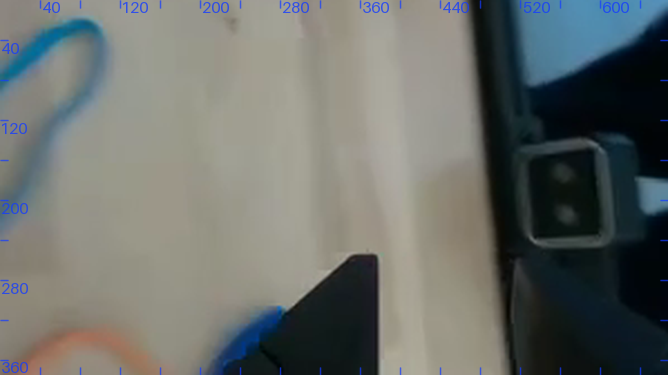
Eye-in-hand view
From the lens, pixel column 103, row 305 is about 9.1 inches away.
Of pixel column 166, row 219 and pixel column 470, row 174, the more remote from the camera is pixel column 470, row 174.
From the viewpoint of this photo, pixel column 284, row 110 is 10.8 inches away.
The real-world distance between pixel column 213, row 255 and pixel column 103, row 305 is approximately 1.6 inches.
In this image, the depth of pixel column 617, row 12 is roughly 67.8 inches.
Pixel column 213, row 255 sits 10.0 inches from the camera.
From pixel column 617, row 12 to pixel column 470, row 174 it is 62.8 inches.
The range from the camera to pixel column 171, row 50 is 10.0 inches.
